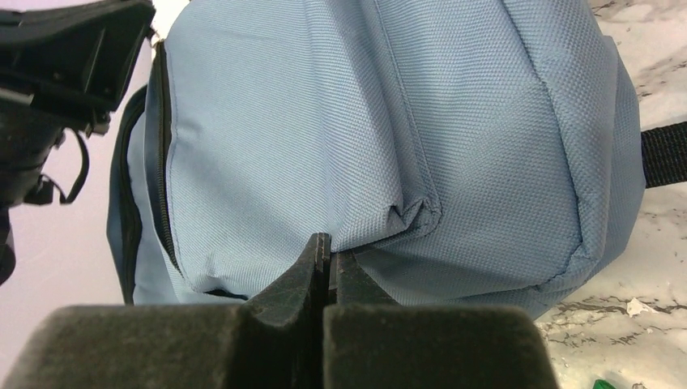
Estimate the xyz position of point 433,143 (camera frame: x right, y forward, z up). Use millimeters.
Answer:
(37, 149, 23)

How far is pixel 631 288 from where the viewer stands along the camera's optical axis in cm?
16.2

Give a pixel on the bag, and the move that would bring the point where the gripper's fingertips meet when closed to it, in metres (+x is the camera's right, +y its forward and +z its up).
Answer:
[364, 121], offset (0.013, -0.010, 0.049)

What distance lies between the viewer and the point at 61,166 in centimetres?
61.8

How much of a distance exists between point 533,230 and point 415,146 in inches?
2.21

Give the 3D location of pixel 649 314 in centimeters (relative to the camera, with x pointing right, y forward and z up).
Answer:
(13.9, 15.8, -5.3)

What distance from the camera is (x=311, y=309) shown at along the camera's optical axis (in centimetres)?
7.3

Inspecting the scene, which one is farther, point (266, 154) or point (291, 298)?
point (266, 154)

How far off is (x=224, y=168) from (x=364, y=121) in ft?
0.316

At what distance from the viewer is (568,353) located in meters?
0.181

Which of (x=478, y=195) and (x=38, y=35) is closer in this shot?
(x=478, y=195)

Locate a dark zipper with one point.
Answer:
[163,154]

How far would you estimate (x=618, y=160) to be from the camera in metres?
0.133

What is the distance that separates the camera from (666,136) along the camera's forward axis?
15.2cm

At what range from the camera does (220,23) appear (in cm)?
22.8

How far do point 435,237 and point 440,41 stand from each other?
81 millimetres

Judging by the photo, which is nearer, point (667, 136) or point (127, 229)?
point (667, 136)

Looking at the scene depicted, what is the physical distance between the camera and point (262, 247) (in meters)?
0.176

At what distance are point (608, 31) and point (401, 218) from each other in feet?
0.459
